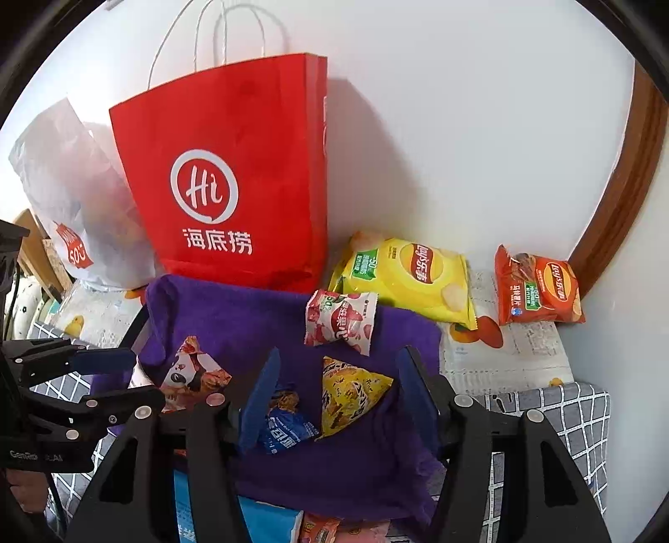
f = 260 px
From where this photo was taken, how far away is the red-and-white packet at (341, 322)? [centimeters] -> 26.0
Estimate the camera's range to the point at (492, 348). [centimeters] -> 28.3
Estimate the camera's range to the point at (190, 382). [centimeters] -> 17.7
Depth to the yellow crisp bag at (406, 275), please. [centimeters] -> 30.3
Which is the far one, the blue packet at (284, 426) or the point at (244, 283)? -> point at (244, 283)
